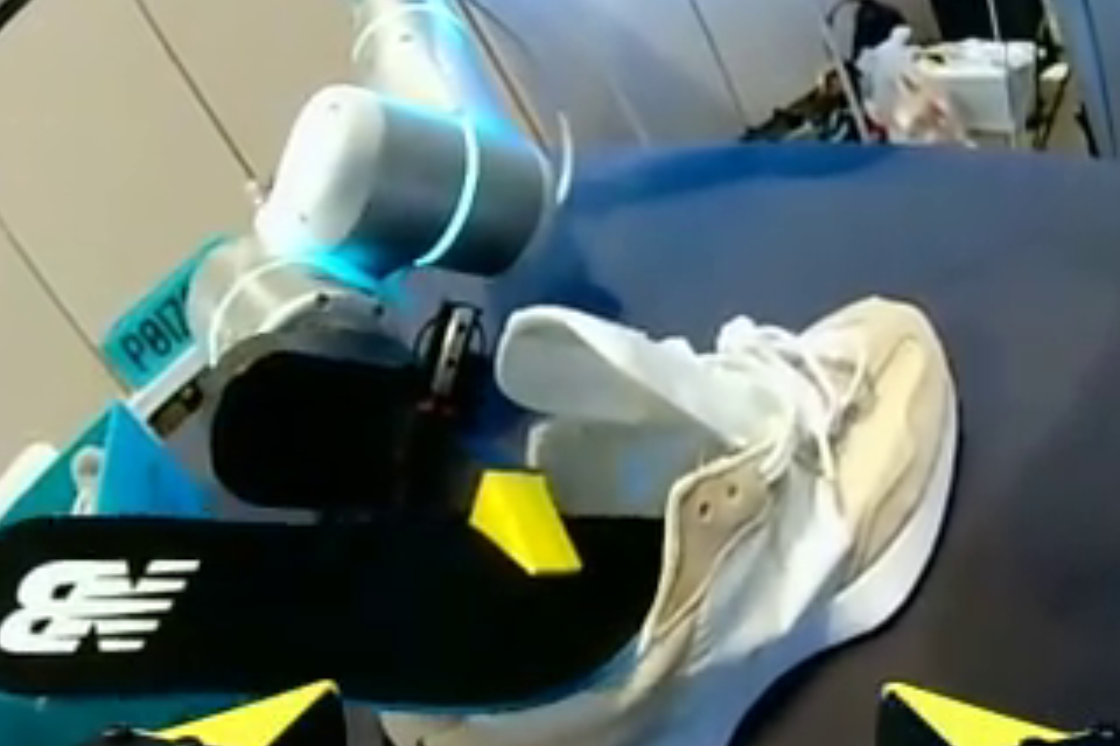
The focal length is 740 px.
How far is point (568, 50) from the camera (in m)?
2.183
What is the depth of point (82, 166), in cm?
174.4
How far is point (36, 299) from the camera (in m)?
1.831
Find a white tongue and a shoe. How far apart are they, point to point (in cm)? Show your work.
White tongue: pixel (579, 365), depth ≈ 23.8 cm
Shoe: pixel (789, 460), depth ≈ 24.8 cm
Difference in the image plane ≈ 7.8 cm
Depth difference = 24.8 − 23.8 = 1.0 cm
Straight-line distance = √(difference in the image plane² + depth difference²) = √(7.8² + 1.0²) = 7.9 cm
